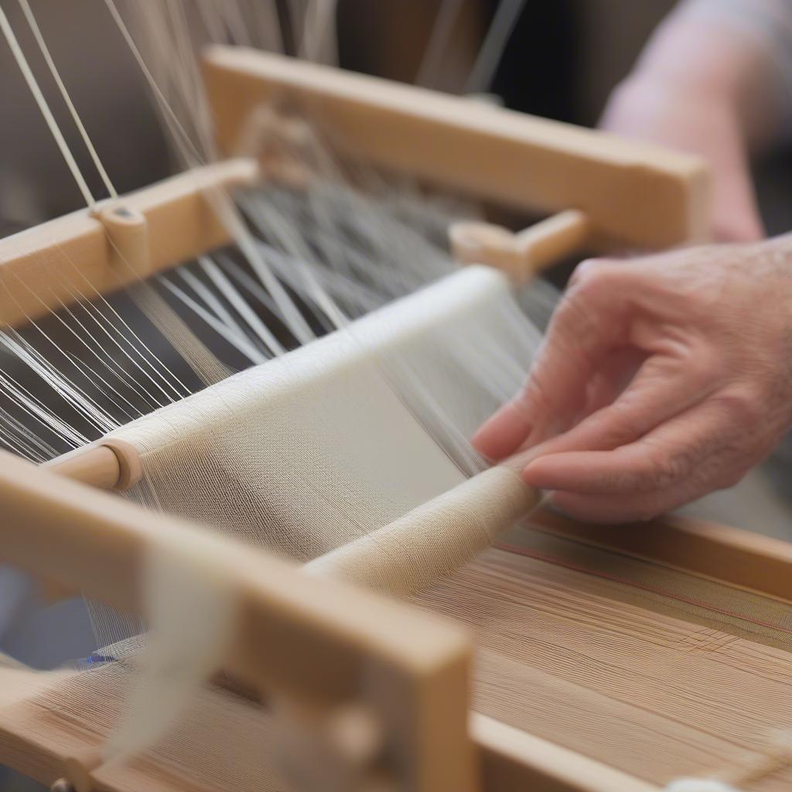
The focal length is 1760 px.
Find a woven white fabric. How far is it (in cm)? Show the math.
Location: (341, 420)
Endpoints: (161, 505), (534, 331)
Size in the image = sqrt((534 - 161)^2 + (505 - 331)^2) = 412 px
Physical size ≈ 15.3 cm
Distance = focal length * physical size / size in the image = 1760 * 15.3 / 412 = 65.4 cm
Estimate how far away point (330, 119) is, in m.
0.904
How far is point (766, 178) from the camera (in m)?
1.140
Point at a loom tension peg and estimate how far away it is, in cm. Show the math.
Location: (520, 244)
Endpoints: (452, 250), (588, 234)
Size in the image = sqrt((588 - 452)^2 + (250 - 234)^2) = 137 px
Physical size ≈ 6.3 cm
Distance = focal length * physical size / size in the image = 1760 * 6.3 / 137 = 80.9 cm
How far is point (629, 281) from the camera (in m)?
0.690
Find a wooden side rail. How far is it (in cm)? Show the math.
Location: (473, 145)
Endpoints: (204, 73), (707, 212)
Size in the image = sqrt((707 - 204)^2 + (212 - 73)^2) = 522 px
Physical size ≈ 25.4 cm
Distance = focal length * physical size / size in the image = 1760 * 25.4 / 522 = 85.6 cm
